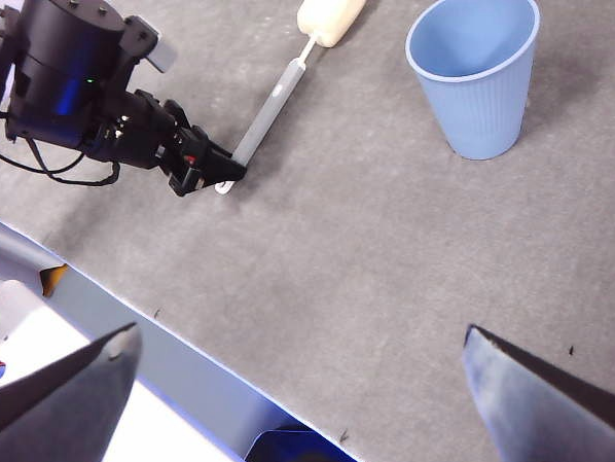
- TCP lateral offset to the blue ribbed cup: Right 12.3 cm.
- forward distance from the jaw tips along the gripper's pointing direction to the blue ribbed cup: 26.3 cm.
